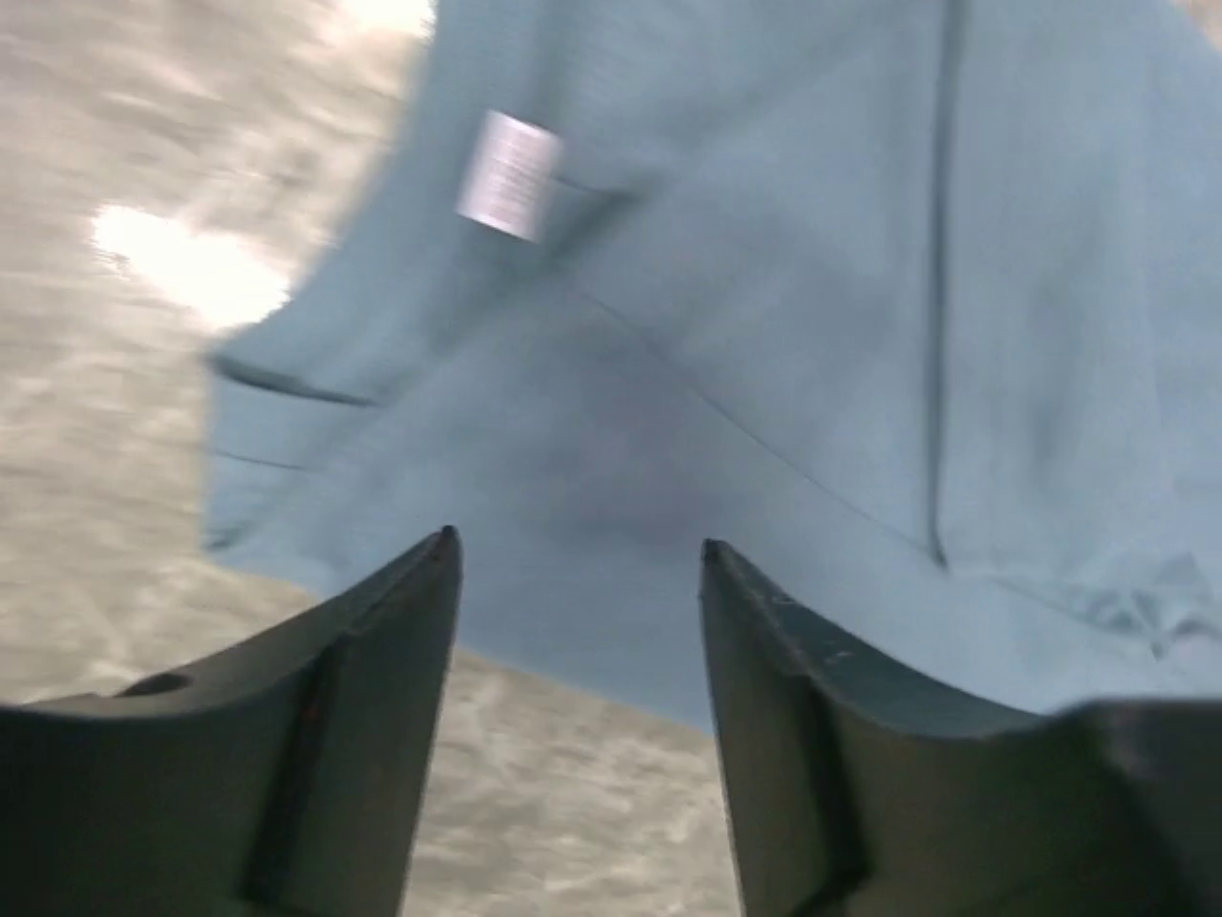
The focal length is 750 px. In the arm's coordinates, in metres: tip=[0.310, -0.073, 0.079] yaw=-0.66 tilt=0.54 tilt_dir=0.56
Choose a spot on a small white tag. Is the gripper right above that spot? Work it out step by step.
Small white tag: at (516, 153)
Spot straight below the gripper: (540, 436)
Error right in the image: about -0.005 m
Error up in the image: about 0.075 m
Image right, in the arm's axes = (cos(yaw), sin(yaw)) = (cos(-0.66), sin(-0.66)) = (0.790, -0.613)
Image up, in the arm's axes = (-sin(yaw), cos(yaw)) = (0.613, 0.790)
Move = error right * image right + error up * image up = -0.005 * (0.790, -0.613) + 0.075 * (0.613, 0.790) = (0.042, 0.062) m
New position = tip + move = (0.310, -0.073) + (0.042, 0.062) = (0.352, -0.011) m
Length of the move = sqrt(0.042^2 + 0.062^2) = 0.075 m
Lined up (within 0.02 m)? 0.075 >= 0.02, so no
